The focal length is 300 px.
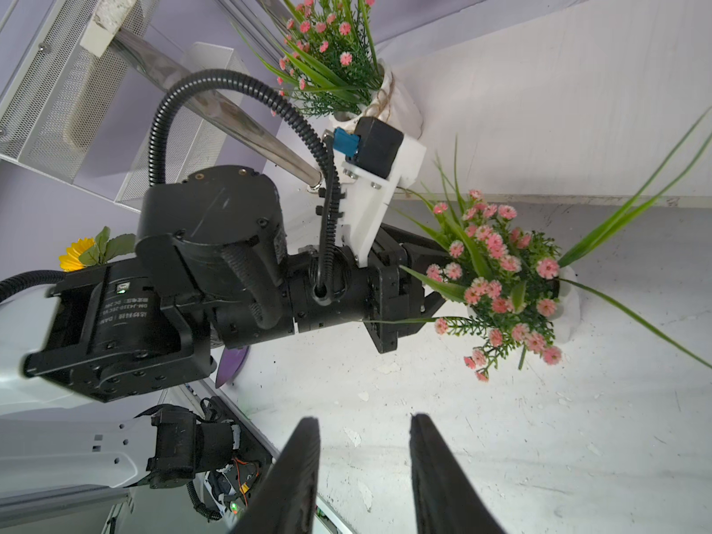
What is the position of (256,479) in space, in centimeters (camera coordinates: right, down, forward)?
(-14.7, 29.2, 45.0)

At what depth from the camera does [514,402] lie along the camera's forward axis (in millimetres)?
286

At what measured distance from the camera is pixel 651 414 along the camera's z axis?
23.0 cm

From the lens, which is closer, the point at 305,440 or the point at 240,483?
the point at 305,440

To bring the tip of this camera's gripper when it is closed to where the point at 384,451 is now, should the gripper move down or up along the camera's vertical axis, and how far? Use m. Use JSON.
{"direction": "down", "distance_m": 0.150}

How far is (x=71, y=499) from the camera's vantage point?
62.8 cm

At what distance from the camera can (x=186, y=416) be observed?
1.434 feet

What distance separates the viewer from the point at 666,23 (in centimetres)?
24.1

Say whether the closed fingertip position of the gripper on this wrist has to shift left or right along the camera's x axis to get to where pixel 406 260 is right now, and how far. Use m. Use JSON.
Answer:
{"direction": "right", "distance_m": 0.035}

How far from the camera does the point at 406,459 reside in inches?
13.12

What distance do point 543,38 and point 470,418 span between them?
14.76 inches

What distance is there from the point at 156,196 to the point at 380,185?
12.9cm

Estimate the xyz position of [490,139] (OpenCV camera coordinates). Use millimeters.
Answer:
(142, -126, 311)

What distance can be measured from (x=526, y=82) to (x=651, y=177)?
150 millimetres

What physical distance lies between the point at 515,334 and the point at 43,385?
262 millimetres

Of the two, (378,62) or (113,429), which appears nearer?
(378,62)

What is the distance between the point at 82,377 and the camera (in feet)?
0.546

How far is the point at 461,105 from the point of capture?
347 millimetres

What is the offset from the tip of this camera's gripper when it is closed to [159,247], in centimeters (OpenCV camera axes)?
(-9.3, -5.7, 4.3)

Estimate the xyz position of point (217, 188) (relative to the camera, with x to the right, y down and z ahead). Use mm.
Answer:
(-70, -37, 153)

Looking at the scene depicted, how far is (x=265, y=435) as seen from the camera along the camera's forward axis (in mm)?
474

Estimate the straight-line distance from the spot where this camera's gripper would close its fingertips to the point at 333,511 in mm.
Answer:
357

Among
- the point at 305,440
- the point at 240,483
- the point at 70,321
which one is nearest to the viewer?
the point at 305,440

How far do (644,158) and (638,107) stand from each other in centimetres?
4.5

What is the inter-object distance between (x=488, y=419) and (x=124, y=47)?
475 mm

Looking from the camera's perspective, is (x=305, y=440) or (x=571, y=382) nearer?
(x=305, y=440)

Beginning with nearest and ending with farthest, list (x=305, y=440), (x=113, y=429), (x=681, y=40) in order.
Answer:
(x=305, y=440)
(x=681, y=40)
(x=113, y=429)
